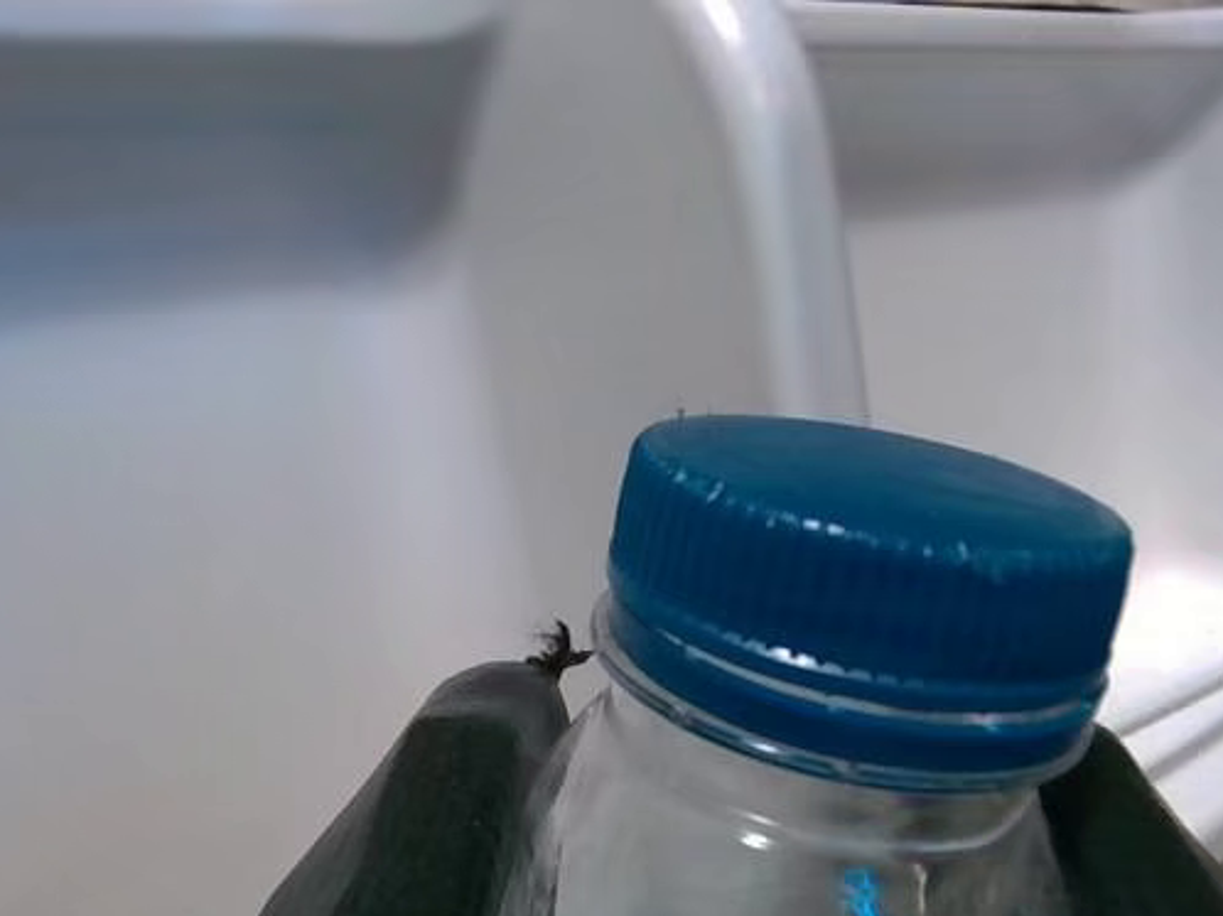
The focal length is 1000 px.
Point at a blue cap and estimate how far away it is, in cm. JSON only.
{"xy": [858, 578], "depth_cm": 5.8}
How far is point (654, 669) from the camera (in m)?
0.065
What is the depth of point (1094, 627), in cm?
6.3
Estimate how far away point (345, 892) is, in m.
0.064
